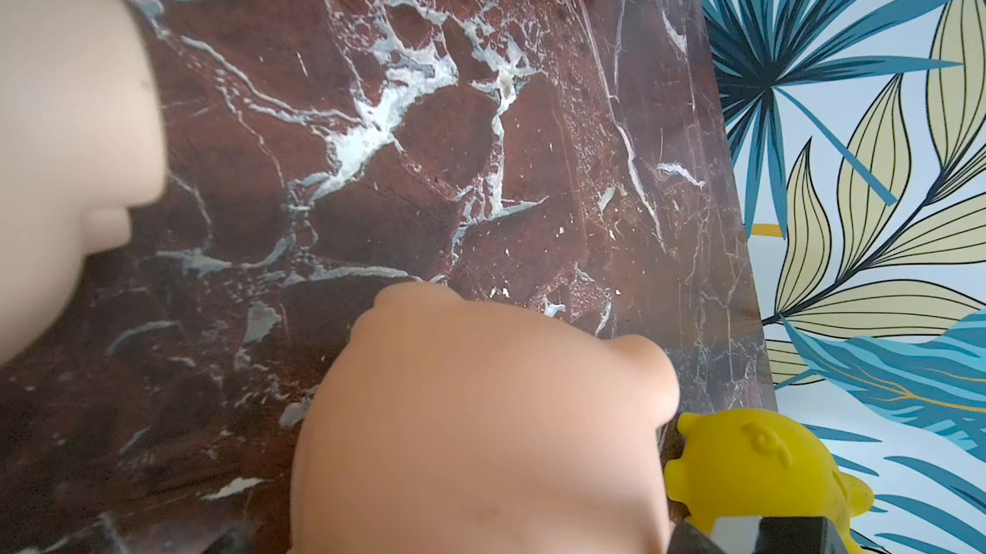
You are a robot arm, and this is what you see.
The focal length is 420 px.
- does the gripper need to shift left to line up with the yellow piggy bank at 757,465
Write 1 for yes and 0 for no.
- 0
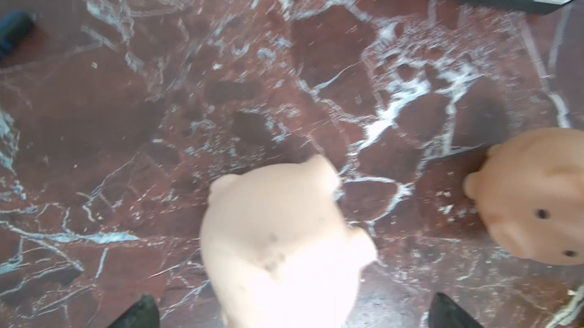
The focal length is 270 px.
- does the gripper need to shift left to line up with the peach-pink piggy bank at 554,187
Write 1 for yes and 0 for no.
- 0
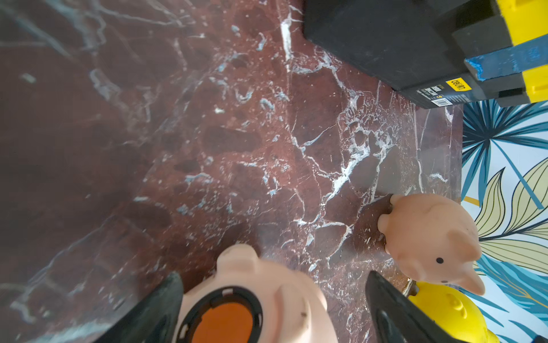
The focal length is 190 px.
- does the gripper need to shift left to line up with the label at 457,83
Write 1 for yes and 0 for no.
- 0
